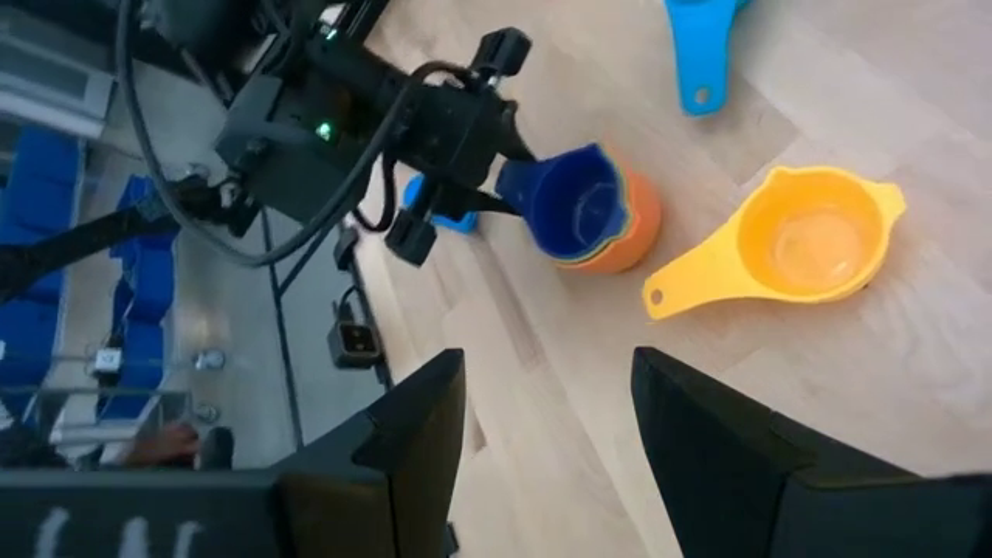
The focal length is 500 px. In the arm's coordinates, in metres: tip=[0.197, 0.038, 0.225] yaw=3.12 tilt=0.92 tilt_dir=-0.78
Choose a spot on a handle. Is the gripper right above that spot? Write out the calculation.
Handle: pixel (704, 278)
Going straight down, the gripper lands at: (810, 383)
Error right in the picture ~ -0.039 m
Error up in the picture ~ 0.059 m
Picture right, in the arm's axes = (cos(yaw), sin(yaw)) = (cos(3.12), sin(3.12)) = (-1.000, 0.022)
Picture up, in the arm's axes = (-sin(yaw), cos(yaw)) = (-0.022, -1.000)
Move = error right * picture right + error up * picture up = -0.039 * (-1.000, 0.022) + 0.059 * (-0.022, -1.000) = (0.038, -0.060) m
Target = tip + move = (0.197, 0.038) + (0.038, -0.060) = (0.235, -0.022) m
Distance to move = sqrt(0.038**2 + (-0.060)**2) = 0.071 m
Lined up (within 0.02 m)? 0.071 >= 0.02, so no
